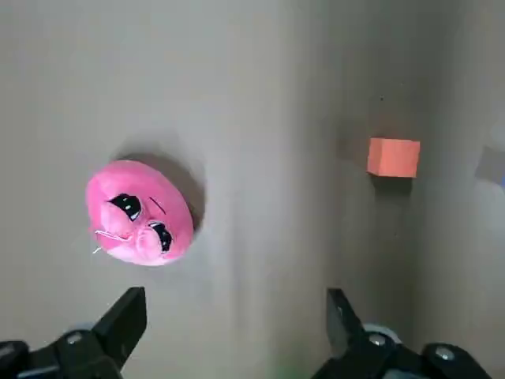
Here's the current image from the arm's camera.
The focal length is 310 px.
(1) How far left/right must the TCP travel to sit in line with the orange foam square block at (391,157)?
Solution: With respect to the gripper tips, the lateral displacement of the orange foam square block at (391,157) is 23.2 centimetres to the right.
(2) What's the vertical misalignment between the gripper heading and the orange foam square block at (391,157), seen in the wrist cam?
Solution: The TCP, moving up or down in the tool frame to center on the orange foam square block at (391,157), needs to go 6.6 centimetres up.
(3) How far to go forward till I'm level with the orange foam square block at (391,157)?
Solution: The forward distance from the fingertips along the tool axis to the orange foam square block at (391,157) is 36.8 centimetres.
